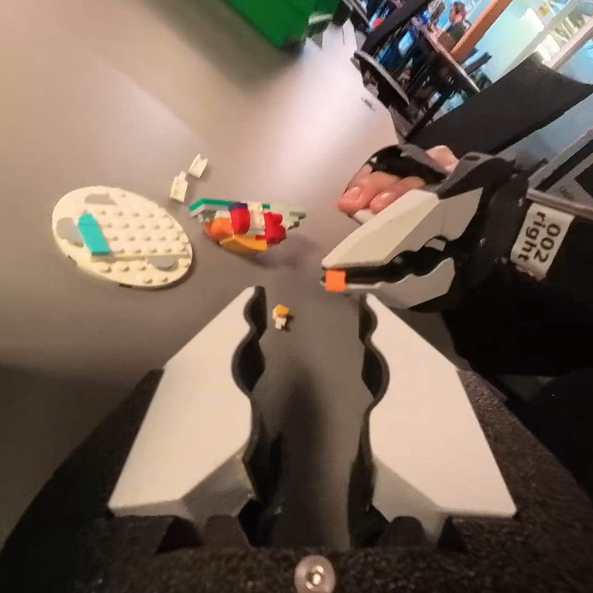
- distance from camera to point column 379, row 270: 0.172 metres
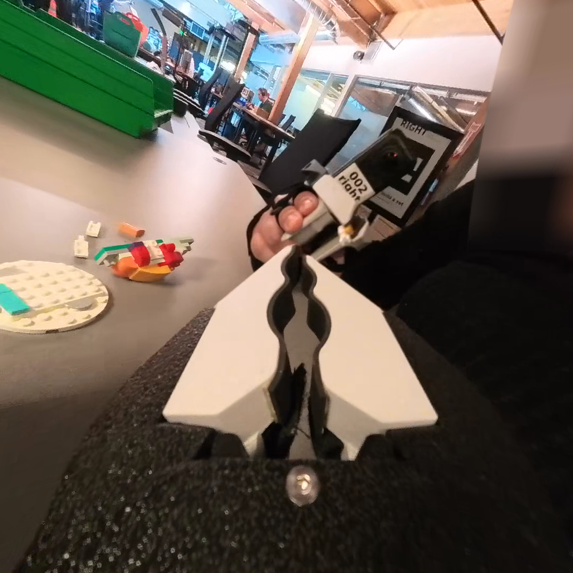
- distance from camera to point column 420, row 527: 0.044 metres
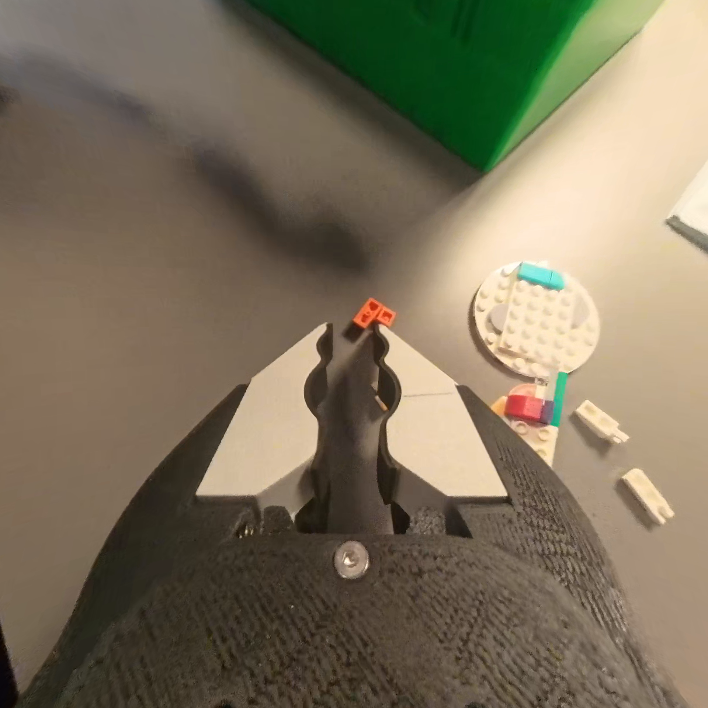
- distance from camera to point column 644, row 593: 0.127 metres
